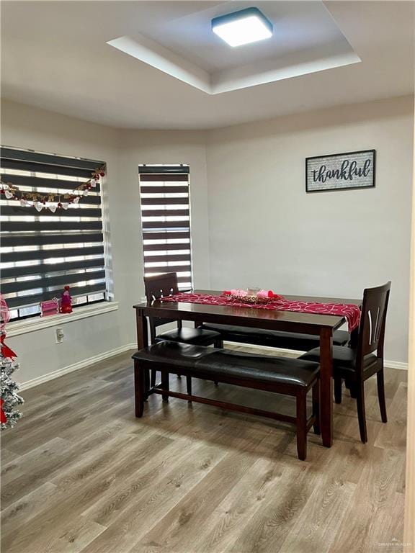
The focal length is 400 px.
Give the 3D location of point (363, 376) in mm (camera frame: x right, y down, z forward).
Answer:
(963, 621, 2449)

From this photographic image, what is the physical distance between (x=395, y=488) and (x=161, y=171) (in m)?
3.63

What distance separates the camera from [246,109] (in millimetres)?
3771

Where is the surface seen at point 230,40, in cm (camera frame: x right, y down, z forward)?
(15, -152, 256)

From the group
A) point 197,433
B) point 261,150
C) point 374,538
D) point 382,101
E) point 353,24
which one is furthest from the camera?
point 261,150

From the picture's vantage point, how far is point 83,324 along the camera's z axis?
398 centimetres

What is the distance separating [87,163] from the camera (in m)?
4.05

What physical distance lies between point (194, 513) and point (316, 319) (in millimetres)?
1275

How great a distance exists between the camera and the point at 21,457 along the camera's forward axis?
7.86ft

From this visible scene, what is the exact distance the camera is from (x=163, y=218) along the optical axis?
4.52 m

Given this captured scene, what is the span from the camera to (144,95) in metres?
3.27

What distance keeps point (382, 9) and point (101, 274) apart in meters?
3.33

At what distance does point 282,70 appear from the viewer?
3020 mm

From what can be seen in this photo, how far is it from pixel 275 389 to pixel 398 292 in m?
1.98

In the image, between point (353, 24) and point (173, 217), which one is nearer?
point (353, 24)

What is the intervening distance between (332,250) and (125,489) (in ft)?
9.47

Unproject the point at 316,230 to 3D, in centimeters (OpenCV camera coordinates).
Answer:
(111, -47, 404)

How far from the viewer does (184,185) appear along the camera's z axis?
4.54m

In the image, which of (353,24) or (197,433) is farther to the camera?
(197,433)

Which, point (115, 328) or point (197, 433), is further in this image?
point (115, 328)

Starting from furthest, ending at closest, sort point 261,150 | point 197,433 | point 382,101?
point 261,150, point 382,101, point 197,433

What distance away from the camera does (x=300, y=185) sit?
4.08 m

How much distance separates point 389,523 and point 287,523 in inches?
17.8
